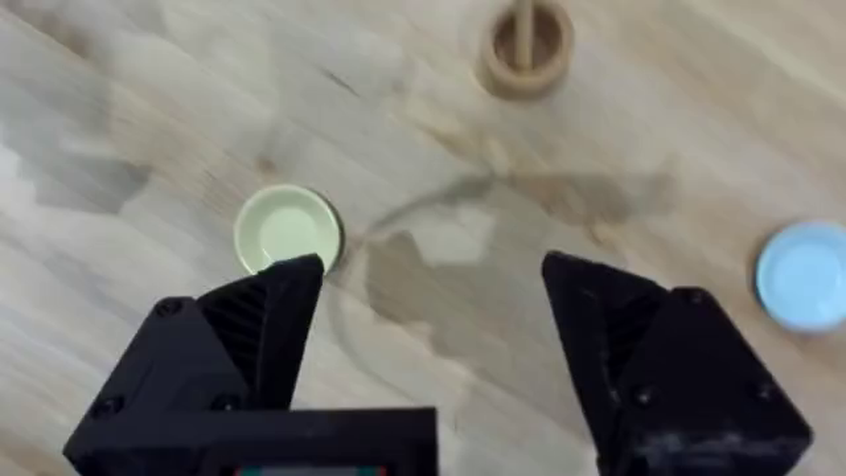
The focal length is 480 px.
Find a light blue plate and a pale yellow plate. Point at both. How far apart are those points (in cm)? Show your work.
Light blue plate: pixel (803, 274), depth ≈ 35.8 cm
Pale yellow plate: pixel (287, 229), depth ≈ 36.9 cm
Offset across the image ≈ 38.7 cm
Depth offset = 36.9 - 35.8 = 1.1 cm
Straight-line distance = √(offset across the image² + depth offset²) = √(38.7² + 1.1²) = 38.7 cm
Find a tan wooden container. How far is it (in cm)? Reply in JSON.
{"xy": [526, 53], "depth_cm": 30.9}
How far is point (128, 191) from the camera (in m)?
0.376
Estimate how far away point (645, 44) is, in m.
0.354
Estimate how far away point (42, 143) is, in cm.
37.7
